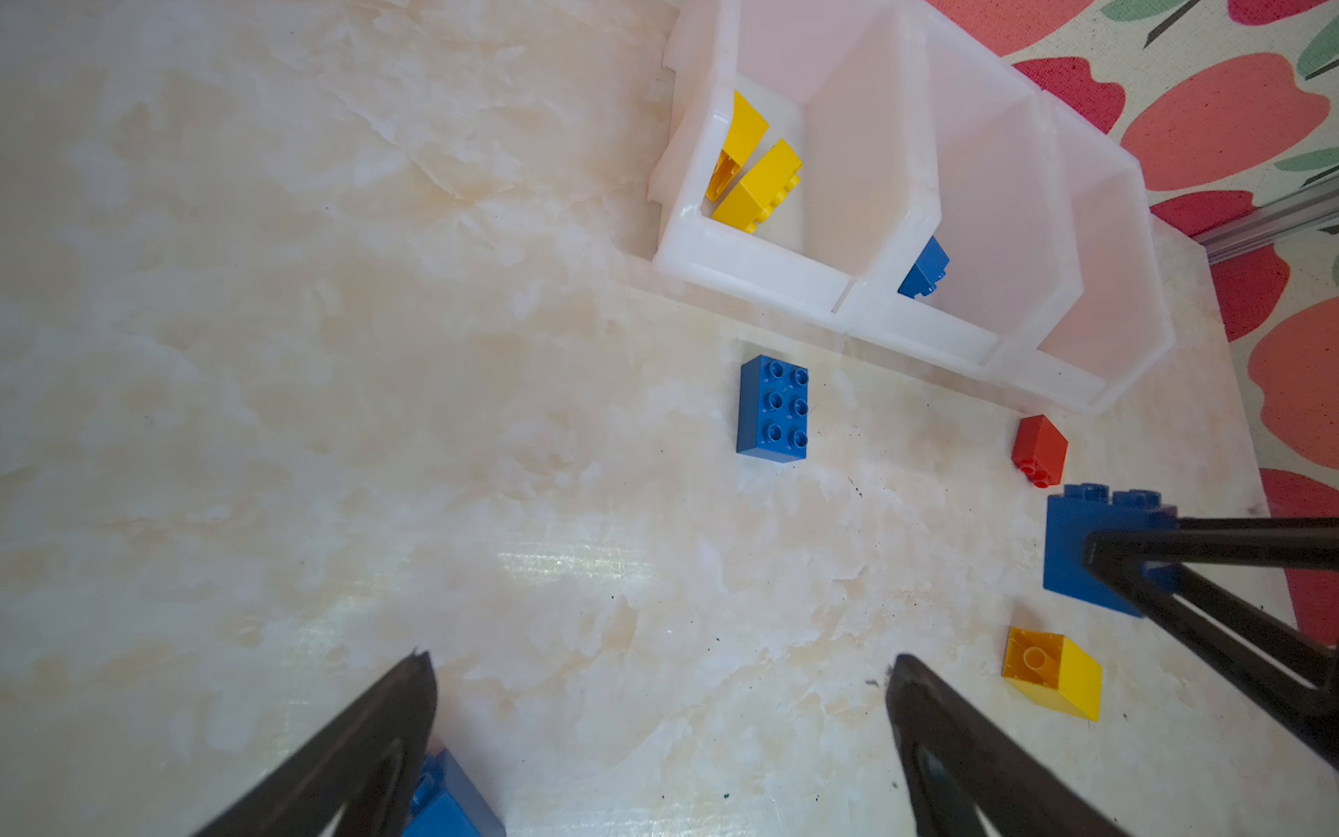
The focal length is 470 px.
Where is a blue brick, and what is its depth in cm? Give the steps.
Location: (774, 381)
Edge pixels: (771, 459), (777, 360)
Size in pixels = √((777 − 771)² + (459 − 360)²) = 99 px
True size ≈ 5.0 cm
Distance from the camera = focal length × true size / size in pixels = 470 × 5.0 / 99 = 23.7 cm
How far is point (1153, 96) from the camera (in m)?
0.469
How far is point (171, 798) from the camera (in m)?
0.145
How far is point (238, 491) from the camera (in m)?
0.167
